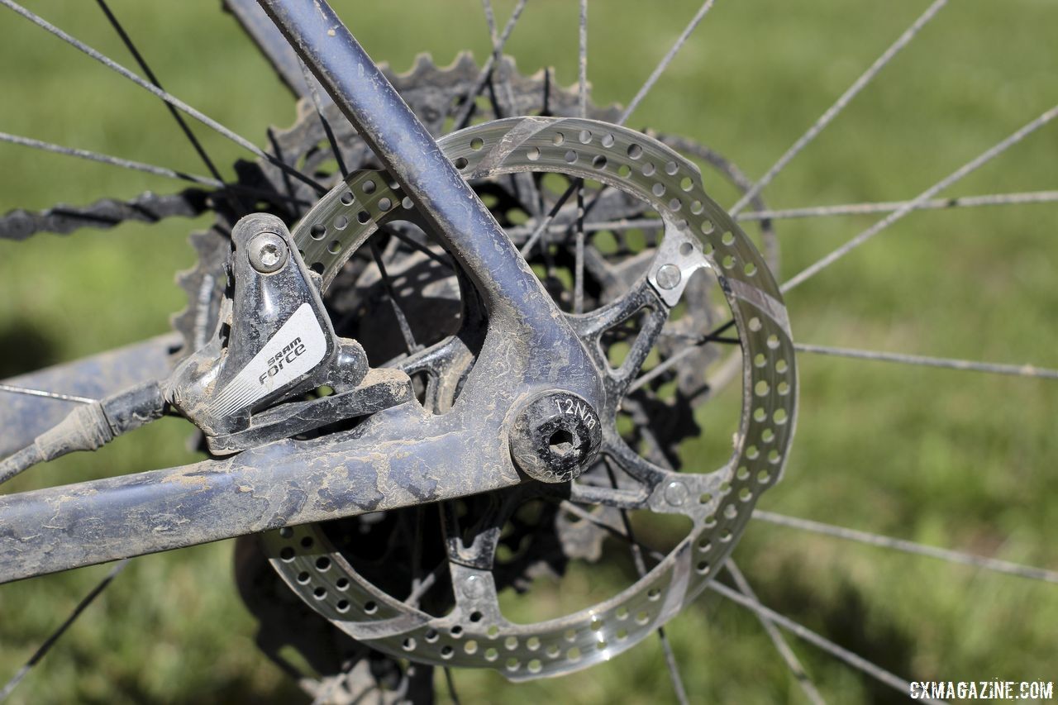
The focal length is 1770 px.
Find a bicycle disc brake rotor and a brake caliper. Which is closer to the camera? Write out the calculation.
Bicycle disc brake rotor: pixel (631, 478), depth ≈ 54.6 cm
Brake caliper: pixel (276, 353), depth ≈ 47.4 cm
Depths: 47.4 < 54.6
Answer: brake caliper
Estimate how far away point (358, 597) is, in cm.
51.8
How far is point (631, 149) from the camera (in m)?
0.513
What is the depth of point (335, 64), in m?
0.468
